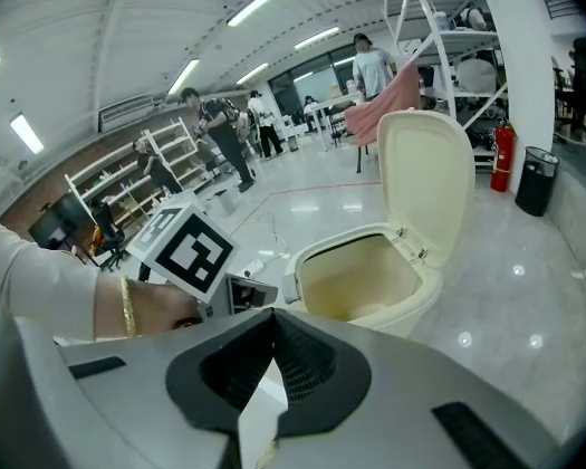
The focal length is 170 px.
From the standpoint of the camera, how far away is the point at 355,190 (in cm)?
128.4

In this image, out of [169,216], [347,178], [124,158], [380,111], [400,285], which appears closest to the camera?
[169,216]

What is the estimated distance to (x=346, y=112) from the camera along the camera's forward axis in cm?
122.7

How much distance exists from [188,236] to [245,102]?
621.5 centimetres

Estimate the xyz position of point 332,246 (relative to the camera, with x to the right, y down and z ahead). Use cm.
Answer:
(9.1, 2.7, 39.1)

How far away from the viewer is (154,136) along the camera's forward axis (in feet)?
9.02

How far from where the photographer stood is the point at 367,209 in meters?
1.05

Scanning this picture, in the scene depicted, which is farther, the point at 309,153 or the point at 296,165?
the point at 309,153

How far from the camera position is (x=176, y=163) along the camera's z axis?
3.34m

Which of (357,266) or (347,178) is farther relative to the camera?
(347,178)

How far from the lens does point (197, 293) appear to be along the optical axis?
12.0 cm

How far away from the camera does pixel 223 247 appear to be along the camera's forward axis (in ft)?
0.47

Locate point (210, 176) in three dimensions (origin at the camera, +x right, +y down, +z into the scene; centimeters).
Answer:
(-212.8, -149.8, 391.6)

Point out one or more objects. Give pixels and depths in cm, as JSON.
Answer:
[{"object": "lid", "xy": [428, 169], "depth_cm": 19.7}, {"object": "bin", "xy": [415, 298], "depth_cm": 21.6}]

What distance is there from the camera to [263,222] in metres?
1.37

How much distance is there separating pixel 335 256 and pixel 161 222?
0.37m

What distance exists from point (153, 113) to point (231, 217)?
403.7cm

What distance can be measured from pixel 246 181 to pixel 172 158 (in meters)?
2.54
